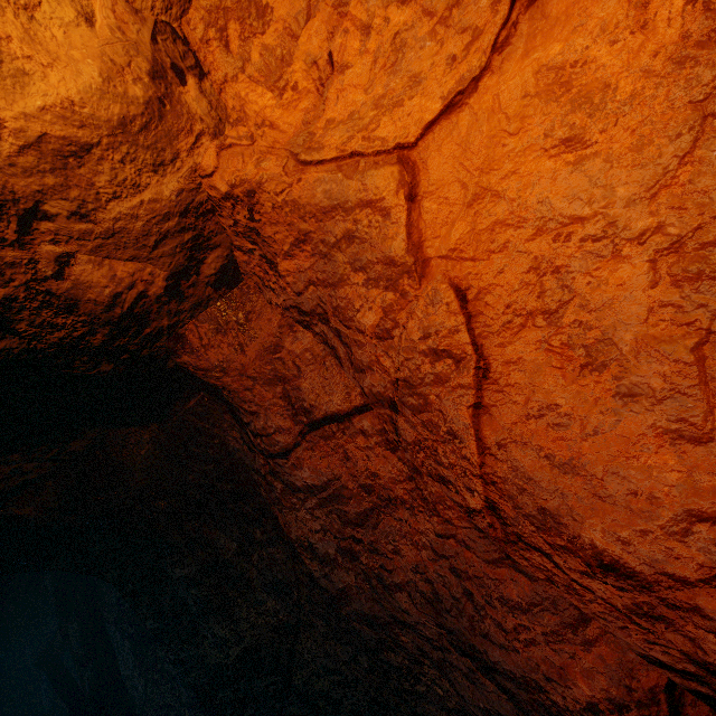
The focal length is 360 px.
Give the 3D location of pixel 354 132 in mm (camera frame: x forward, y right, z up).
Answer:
(1801, -20, 1134)

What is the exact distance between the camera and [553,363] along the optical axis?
146cm

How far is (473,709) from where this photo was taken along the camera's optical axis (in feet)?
6.68

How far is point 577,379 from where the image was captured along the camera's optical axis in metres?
1.41

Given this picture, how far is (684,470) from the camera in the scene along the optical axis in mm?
1208

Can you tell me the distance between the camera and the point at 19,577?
4.36m

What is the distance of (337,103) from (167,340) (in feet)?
5.83

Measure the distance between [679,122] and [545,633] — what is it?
204cm

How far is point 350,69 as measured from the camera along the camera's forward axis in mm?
1825

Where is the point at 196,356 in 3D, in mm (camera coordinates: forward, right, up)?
(2408, -1087, 11)

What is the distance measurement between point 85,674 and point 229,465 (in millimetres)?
3703

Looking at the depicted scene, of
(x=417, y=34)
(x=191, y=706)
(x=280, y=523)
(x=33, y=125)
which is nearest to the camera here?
(x=33, y=125)

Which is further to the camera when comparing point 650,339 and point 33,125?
point 33,125

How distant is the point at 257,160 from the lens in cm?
183

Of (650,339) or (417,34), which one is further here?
(417,34)

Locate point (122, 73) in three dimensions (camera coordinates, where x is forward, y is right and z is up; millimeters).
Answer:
(1521, -1001, 1210)

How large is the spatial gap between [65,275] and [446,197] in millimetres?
1914

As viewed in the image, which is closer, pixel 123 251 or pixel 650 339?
pixel 650 339

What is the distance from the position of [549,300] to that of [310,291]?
1326 mm

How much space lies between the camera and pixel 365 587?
2414mm

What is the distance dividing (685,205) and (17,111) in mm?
2448

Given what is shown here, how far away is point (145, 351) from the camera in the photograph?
2.35 metres

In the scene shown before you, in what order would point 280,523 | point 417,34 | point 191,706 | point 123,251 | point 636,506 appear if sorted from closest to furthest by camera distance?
point 636,506 → point 417,34 → point 123,251 → point 280,523 → point 191,706
